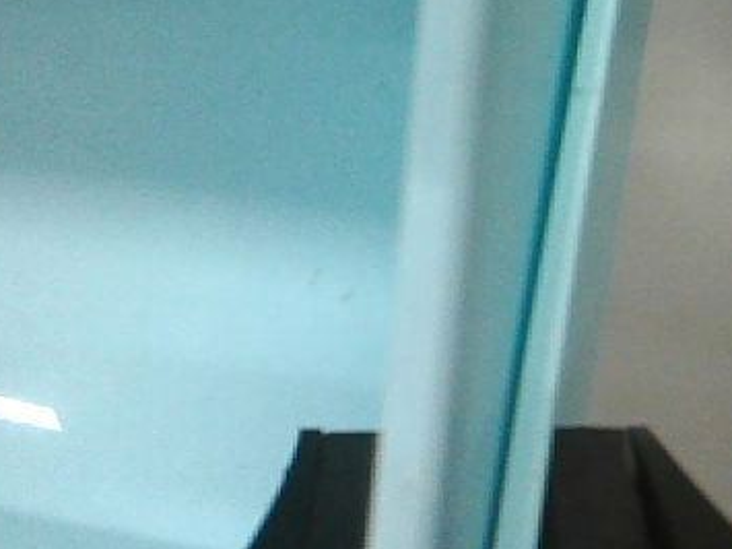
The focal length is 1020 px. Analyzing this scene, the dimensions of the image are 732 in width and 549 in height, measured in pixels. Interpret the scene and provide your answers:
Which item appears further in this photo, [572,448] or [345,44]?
[345,44]

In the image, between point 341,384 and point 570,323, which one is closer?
point 570,323

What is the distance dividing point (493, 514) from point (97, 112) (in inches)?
6.32

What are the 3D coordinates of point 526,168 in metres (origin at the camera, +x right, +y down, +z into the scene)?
(0.017, -0.011, 0.107)

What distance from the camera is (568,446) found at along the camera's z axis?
0.343 feet

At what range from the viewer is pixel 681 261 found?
4.681 ft

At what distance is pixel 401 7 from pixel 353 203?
1.84 inches

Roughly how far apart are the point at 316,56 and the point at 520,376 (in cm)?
12.9

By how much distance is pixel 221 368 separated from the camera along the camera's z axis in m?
0.227

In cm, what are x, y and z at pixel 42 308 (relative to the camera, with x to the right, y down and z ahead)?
(-7.0, 0.7, 23.2)

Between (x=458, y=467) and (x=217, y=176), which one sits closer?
(x=458, y=467)

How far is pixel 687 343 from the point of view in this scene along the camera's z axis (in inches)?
53.42

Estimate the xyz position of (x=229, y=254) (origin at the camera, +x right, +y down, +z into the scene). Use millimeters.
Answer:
(-29, -4, 225)

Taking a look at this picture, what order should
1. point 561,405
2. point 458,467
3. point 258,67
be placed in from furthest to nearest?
point 258,67
point 561,405
point 458,467

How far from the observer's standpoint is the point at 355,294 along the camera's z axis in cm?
23.1

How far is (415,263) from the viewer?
0.275 ft

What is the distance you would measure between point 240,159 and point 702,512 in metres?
0.147

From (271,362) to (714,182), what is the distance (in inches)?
53.20

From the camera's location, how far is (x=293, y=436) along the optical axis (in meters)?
0.238

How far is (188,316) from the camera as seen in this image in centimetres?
22.7

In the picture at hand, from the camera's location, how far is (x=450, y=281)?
0.084 meters

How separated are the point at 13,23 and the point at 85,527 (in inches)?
4.33

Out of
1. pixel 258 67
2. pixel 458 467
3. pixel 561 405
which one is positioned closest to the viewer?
pixel 458 467
